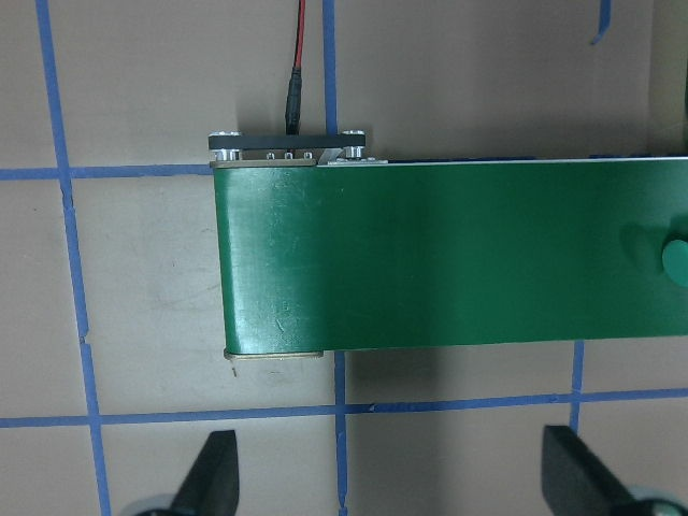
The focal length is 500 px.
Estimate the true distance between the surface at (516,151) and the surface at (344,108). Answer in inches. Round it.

6

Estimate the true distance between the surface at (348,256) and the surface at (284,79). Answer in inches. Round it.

7

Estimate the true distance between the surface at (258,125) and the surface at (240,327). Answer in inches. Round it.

7

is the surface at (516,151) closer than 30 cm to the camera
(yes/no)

No.

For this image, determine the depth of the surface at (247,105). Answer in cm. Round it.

44

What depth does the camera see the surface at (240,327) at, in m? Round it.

0.40

